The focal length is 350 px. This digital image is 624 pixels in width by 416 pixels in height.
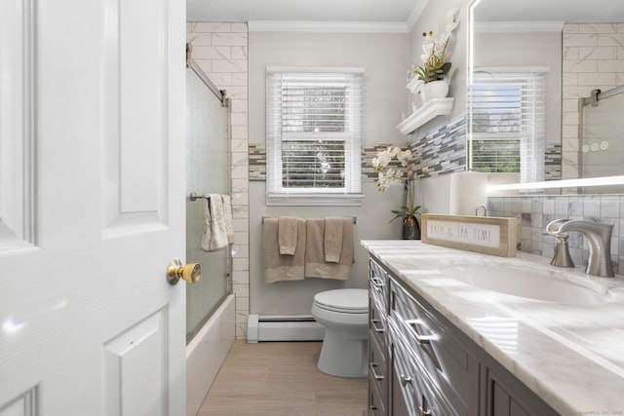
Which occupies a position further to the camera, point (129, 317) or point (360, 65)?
point (360, 65)

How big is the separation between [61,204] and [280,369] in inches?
76.7

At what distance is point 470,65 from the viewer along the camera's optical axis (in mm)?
1659

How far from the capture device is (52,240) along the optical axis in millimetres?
466

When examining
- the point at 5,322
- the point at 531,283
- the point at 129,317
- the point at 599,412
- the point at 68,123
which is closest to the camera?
the point at 599,412

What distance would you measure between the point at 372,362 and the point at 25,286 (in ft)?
4.57

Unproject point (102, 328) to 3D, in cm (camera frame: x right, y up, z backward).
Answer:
(-34, -20, -57)

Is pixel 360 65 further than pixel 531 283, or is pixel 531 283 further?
pixel 360 65

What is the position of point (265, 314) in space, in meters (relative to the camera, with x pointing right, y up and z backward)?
(-0.35, -0.80, -2.66)

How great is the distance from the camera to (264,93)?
2.64m

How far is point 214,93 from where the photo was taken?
2.23m

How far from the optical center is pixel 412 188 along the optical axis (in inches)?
102

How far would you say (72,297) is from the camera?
0.50 m

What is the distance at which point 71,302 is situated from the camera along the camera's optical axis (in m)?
0.50

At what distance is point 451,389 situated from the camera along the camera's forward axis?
2.25ft

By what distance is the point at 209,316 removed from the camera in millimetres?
2098

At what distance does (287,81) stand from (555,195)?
1.98 m

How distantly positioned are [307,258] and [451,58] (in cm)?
156

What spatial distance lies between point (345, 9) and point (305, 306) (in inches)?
84.6

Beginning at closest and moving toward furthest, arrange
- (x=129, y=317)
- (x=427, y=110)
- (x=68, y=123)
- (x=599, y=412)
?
(x=599, y=412)
(x=68, y=123)
(x=129, y=317)
(x=427, y=110)

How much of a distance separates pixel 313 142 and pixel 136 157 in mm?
2061

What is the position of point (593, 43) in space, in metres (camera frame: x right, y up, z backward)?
(0.80, 0.47, -1.01)
